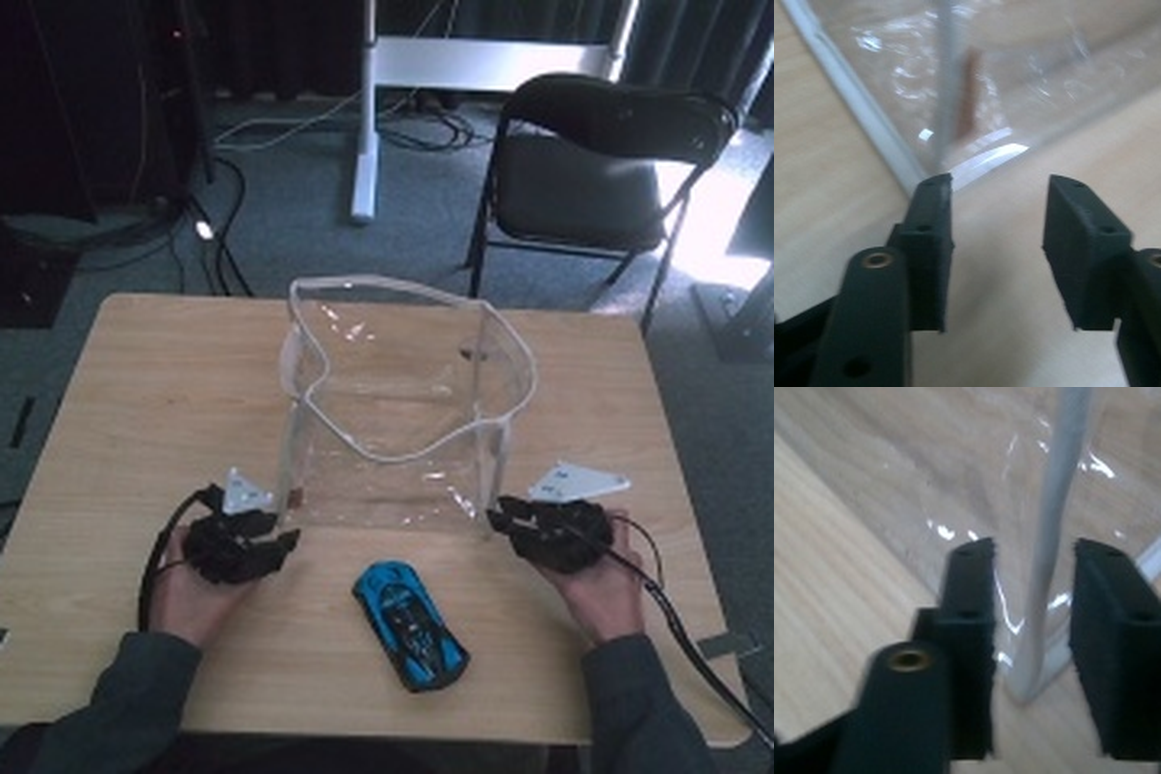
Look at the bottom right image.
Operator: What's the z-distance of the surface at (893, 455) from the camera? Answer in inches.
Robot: It's roughly 9 in from the lens.
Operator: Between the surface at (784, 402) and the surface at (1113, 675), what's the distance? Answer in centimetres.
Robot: 22 cm or so.
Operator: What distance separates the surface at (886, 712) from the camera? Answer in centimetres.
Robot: 6 cm.
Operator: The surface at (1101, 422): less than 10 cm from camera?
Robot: no
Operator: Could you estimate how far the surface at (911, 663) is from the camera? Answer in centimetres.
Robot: 8 cm or so.
